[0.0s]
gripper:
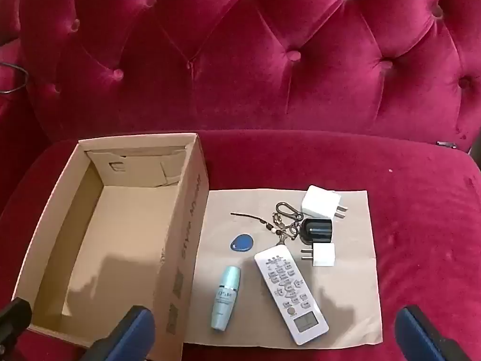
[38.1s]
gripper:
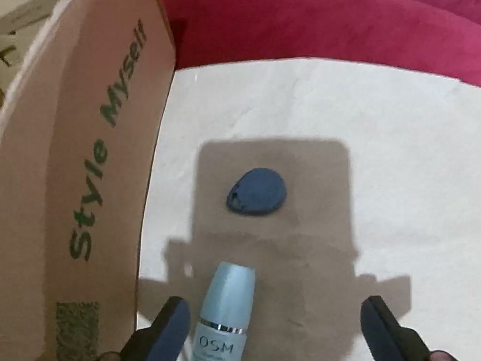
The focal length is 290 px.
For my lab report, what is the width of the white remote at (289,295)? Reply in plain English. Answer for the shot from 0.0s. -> The breadth of the white remote at (289,295) is about 4.8cm.
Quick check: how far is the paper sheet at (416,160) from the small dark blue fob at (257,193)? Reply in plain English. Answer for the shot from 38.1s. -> The Euclidean distance from the paper sheet at (416,160) to the small dark blue fob at (257,193) measures 10.4cm.
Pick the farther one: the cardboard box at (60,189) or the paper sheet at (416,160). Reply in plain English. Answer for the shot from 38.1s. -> When the cardboard box at (60,189) and the paper sheet at (416,160) are compared by camera distance, the farther is the paper sheet.
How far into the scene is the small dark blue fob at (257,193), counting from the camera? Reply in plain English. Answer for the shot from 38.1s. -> Measured from the camera, the small dark blue fob at (257,193) is 16.3cm away.
